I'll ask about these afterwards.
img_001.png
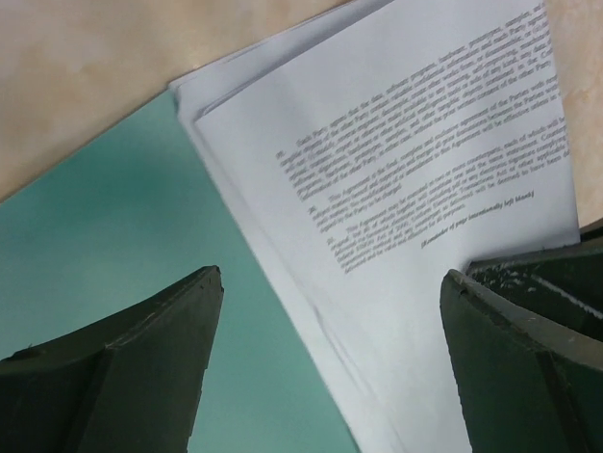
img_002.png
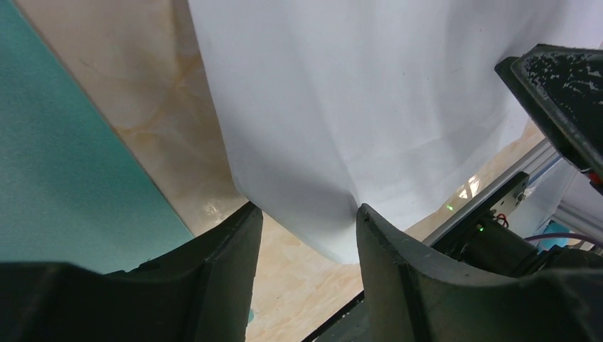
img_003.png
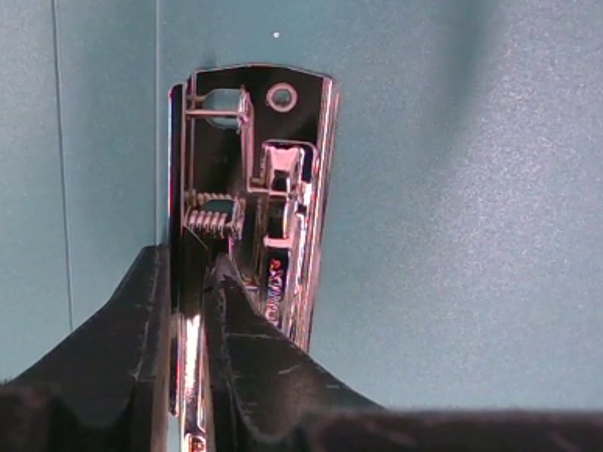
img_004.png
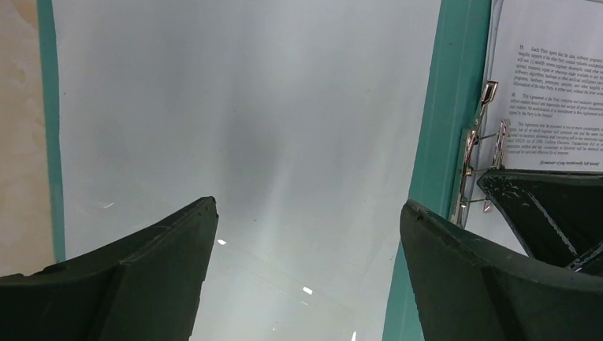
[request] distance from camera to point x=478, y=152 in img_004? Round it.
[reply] approx. 0.26 meters
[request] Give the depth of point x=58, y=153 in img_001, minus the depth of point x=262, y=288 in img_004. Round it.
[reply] -0.06 meters
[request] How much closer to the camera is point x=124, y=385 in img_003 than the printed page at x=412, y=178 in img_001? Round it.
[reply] 0.15 meters
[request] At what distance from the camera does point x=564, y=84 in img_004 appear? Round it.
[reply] approx. 0.27 meters
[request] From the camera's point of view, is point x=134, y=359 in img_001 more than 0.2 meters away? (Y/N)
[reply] N
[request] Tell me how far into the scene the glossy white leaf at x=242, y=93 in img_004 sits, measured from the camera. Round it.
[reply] approx. 0.20 meters
